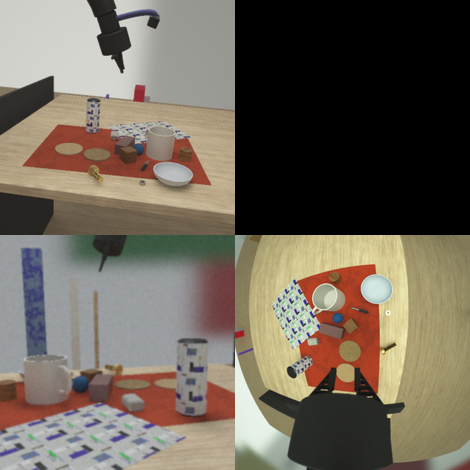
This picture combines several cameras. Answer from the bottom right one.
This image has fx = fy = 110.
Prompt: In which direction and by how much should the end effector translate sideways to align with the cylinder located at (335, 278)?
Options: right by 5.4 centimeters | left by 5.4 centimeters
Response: left by 5.4 centimeters

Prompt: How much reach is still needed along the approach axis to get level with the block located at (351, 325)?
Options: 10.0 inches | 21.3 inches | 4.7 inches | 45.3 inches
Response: 10.0 inches

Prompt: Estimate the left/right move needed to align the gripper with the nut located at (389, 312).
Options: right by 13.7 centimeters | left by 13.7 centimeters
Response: right by 13.7 centimeters

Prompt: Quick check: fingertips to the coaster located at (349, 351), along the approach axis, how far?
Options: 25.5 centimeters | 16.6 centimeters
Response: 25.5 centimeters

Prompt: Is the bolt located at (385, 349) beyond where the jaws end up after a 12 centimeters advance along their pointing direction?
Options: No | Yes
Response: Yes

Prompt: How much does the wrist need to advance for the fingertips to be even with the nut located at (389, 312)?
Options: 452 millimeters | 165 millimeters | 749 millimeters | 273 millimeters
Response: 273 millimeters

